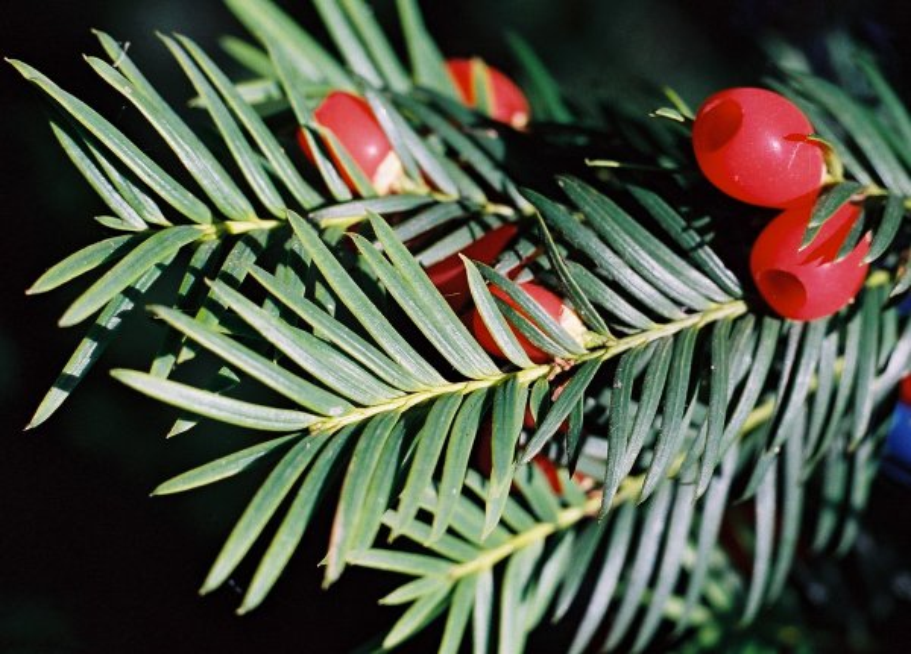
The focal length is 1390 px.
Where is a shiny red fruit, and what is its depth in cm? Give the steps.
Pixel: (758, 147)
Edge pixels: (700, 108), (819, 188)
Apparent size = sqrt((819 - 700)^2 + (188 - 108)^2) = 143 px
Actual size ≈ 1.1 cm
Distance = focal length * actual size / apparent size = 1390 * 1.1 / 143 = 10.7 cm
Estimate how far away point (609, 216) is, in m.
0.110
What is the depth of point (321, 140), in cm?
11.8
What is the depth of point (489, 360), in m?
0.107
